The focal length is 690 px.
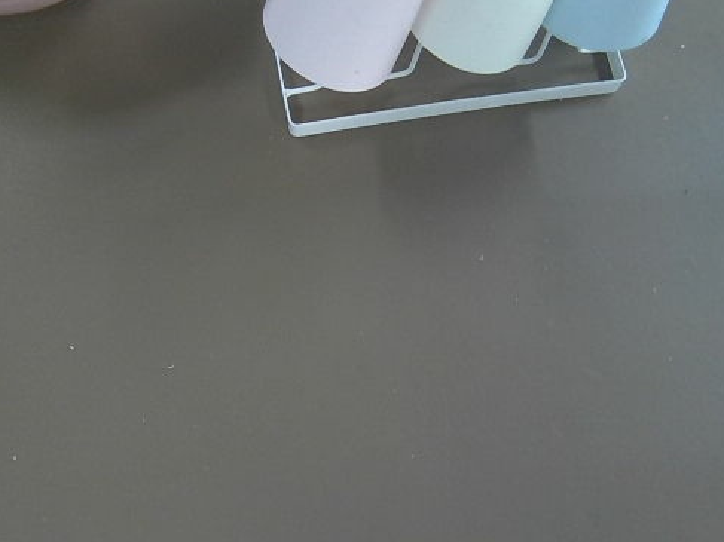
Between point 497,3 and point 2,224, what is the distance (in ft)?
1.02

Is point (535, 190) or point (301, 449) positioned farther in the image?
point (535, 190)

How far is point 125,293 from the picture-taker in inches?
16.03

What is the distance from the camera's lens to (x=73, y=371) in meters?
0.39

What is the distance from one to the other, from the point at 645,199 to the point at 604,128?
55 mm

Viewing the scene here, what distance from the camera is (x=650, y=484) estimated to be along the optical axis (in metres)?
0.40

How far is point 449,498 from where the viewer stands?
1.276ft

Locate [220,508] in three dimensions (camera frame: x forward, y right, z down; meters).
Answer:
(0.378, -0.077, 0.130)

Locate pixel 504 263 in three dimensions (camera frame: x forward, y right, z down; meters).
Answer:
(0.431, 0.089, -0.005)

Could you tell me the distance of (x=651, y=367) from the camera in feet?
1.38

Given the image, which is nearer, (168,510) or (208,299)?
(168,510)

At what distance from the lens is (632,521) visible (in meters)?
0.39

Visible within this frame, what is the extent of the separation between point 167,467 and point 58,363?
0.285 ft

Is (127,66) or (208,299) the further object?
(127,66)

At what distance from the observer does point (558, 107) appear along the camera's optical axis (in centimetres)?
46.4

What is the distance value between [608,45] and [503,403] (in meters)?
0.21

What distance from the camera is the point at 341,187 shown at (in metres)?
0.44

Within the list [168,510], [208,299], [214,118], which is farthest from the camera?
[214,118]

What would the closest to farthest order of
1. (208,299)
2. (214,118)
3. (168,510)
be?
(168,510) < (208,299) < (214,118)

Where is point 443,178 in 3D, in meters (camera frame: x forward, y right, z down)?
(0.444, 0.052, -0.059)

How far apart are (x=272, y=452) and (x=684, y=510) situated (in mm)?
236

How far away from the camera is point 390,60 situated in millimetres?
357

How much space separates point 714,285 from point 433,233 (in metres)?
0.18
